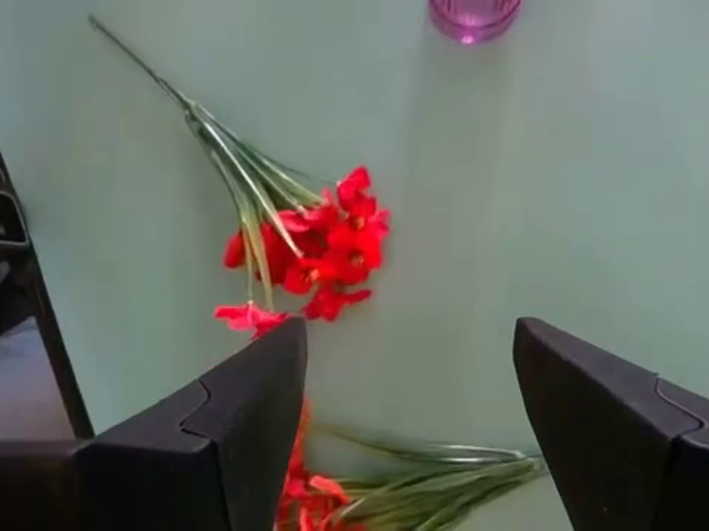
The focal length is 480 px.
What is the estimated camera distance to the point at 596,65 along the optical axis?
1.034ft

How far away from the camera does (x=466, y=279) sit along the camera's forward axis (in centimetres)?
31.7

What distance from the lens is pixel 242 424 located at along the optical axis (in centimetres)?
6.6

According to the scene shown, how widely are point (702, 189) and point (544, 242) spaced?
0.105m

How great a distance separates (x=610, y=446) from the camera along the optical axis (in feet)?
0.230

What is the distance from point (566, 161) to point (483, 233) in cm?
7.3

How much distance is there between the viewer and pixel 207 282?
1.151 feet

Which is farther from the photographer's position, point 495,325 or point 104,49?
point 104,49

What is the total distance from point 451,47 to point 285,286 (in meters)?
0.204

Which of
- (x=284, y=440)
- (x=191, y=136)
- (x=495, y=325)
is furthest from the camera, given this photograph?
(x=191, y=136)

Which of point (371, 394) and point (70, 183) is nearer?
point (371, 394)

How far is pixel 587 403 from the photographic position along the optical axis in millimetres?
76

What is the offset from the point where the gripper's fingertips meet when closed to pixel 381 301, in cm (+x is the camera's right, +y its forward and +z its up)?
(0.3, 21.7, -0.7)

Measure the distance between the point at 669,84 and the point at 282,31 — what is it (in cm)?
27.4

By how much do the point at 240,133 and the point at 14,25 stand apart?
22.7 cm

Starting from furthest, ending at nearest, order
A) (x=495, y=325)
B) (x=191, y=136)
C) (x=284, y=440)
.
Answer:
(x=191, y=136), (x=495, y=325), (x=284, y=440)

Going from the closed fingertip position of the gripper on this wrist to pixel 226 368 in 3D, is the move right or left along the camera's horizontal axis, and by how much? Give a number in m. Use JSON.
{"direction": "left", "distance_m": 0.036}

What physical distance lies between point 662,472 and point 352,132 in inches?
12.22

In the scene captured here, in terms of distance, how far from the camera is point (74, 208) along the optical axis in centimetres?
37.8

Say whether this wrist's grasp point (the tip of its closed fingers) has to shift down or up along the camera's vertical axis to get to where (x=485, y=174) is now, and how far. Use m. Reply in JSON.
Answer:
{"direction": "up", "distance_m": 0.079}

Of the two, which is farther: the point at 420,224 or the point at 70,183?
the point at 70,183

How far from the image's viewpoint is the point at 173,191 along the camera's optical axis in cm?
36.3

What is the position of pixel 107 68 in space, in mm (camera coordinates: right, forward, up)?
(-196, 385, 156)

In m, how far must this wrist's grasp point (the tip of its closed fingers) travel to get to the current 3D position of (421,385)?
0.217

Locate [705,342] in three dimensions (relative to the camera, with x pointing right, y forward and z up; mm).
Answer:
(217, 285, -48)

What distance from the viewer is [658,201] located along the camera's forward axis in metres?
0.299

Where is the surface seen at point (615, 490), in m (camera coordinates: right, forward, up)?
(0.039, 0.069, -0.034)
